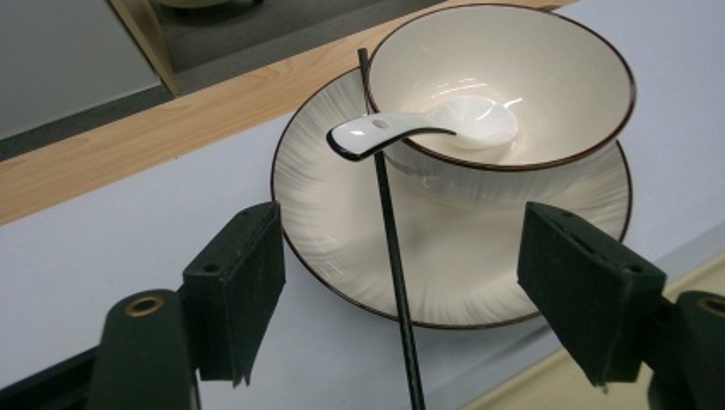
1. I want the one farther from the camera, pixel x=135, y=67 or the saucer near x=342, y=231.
Probably pixel x=135, y=67.
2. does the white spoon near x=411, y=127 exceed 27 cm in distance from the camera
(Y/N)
N
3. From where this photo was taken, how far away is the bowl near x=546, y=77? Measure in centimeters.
About 19.4 cm.
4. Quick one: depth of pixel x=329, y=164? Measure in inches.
Close to 8.9 in.
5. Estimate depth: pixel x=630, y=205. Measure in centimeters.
It's roughly 16.8 cm from the lens.
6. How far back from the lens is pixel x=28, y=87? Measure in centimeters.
Roughly 103.8 cm from the viewpoint.
